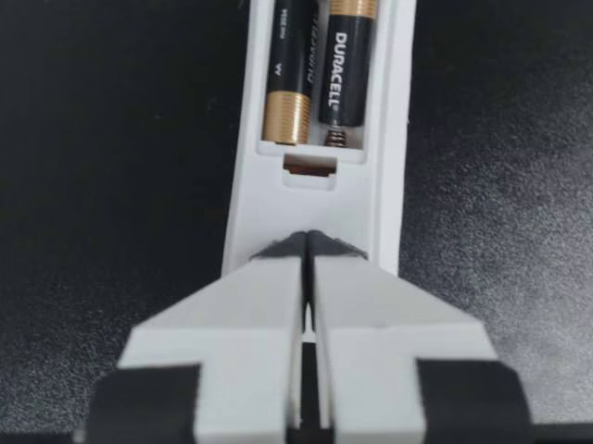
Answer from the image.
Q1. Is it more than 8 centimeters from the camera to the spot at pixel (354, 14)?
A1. yep

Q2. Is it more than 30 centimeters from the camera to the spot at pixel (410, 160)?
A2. nope

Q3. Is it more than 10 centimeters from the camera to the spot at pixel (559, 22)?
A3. yep

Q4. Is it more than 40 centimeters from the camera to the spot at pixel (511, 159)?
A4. nope

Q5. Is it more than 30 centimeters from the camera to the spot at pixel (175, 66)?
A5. nope

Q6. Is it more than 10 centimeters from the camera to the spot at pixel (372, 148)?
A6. yep

